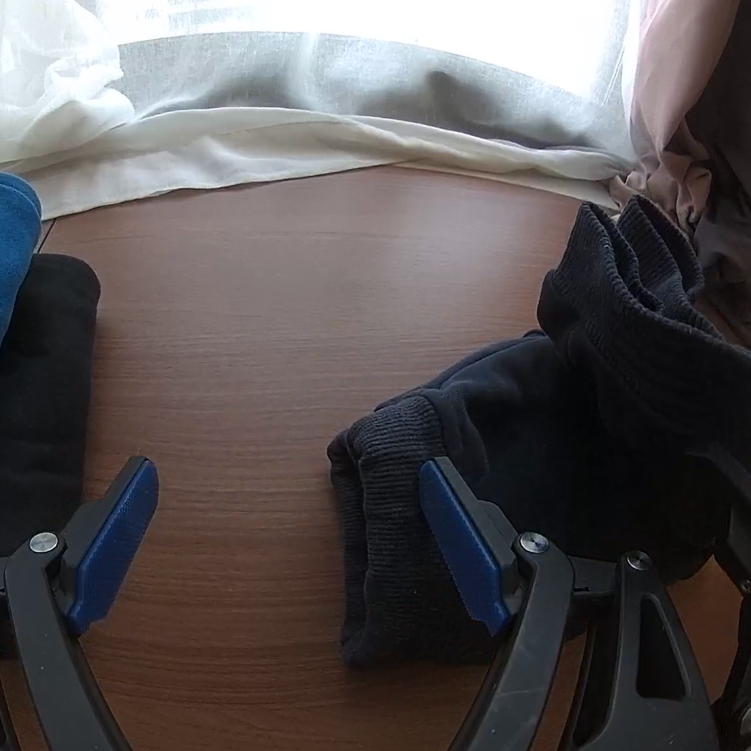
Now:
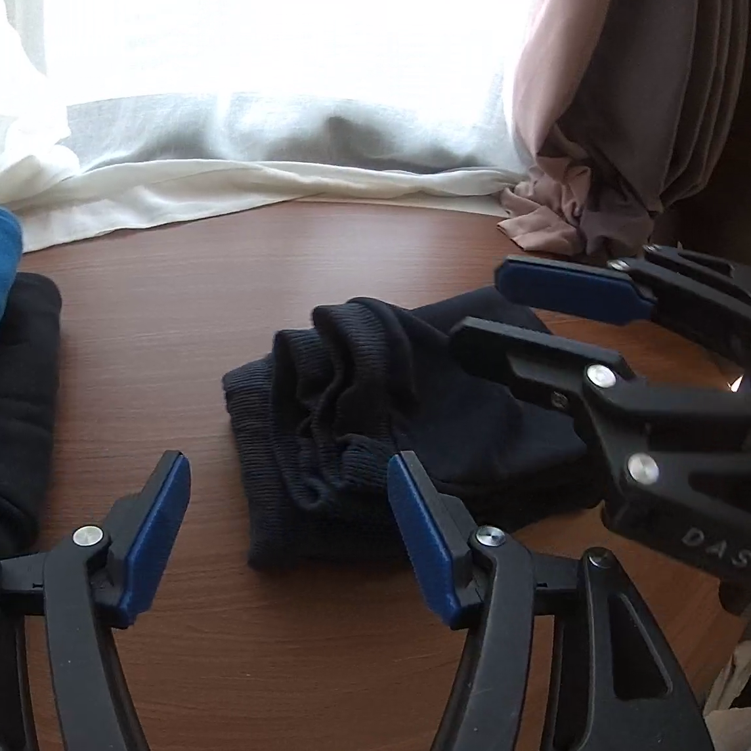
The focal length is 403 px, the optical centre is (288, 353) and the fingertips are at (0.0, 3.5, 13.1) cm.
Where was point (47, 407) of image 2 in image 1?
[69, 443]
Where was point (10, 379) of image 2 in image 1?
[23, 409]
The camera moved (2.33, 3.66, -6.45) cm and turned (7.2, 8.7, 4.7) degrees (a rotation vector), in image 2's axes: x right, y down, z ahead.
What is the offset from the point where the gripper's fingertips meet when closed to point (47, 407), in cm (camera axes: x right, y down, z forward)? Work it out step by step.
Same point in image 1: (69, 443)
Lens distortion: large, but it mostly cancels out here
With the camera's turn undone = (69, 443) rotated by (-7.2, -8.7, -4.7) degrees = (-18, 534)
Disparity in y = 534 - 407 = 127 px
Pixels from centre = 534 - 353 = 181 px
Depth = (focal length · move down - pixels from centre · move ahead) / disparity = (403 · 3.66 - 181 · (-6.45)) / 127 = (1474.98 - (-1167.45)) / 127 = 2642.43 / 127 = 20.8 cm
Right of the camera ≈ -14.4 cm
Down from the camera ≈ 3.2 cm
Offset = (right, down, depth) - fingertips = (-14.4, 3.2, 20.8) - (0.0, 3.5, 13.1) = (-14.4, -0.3, 7.7) cm
Is that point where the fingertips would close? no
